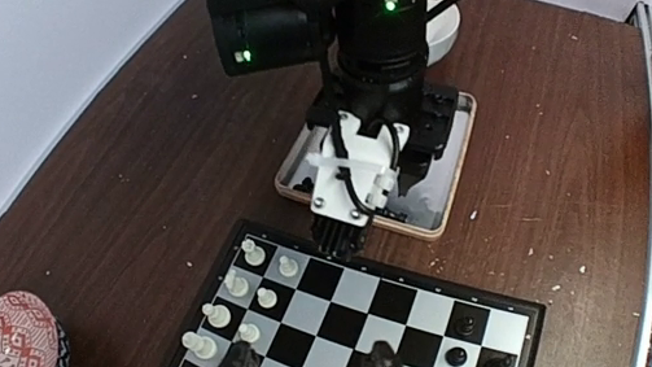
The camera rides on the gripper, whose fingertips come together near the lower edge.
<question>Robot, how far forward along the gripper's axis is the board at (336, 306) from your fingertips?
A) 549 millimeters
B) 320 millimeters
C) 186 millimeters
D) 943 millimeters</question>
<answer>C</answer>
<question>Robot, how far forward along the gripper's axis is the small red-patterned bowl at (22, 345) from your fingertips?
A) 162 millimeters
B) 298 millimeters
C) 88 millimeters</question>
<answer>A</answer>
<question>My fingers vs the small red-patterned bowl at (22, 345): how far apart, left to right?
A) 294 millimeters to the left
B) 294 millimeters to the right</question>
<answer>A</answer>
<question>Operator question: is the board at (336, 306) on the right of the gripper?
A) Yes
B) No</question>
<answer>A</answer>
<question>Am I supposed to move up or down in my camera frame to point at the small red-patterned bowl at (22, 345)?
A) up
B) down</question>
<answer>B</answer>
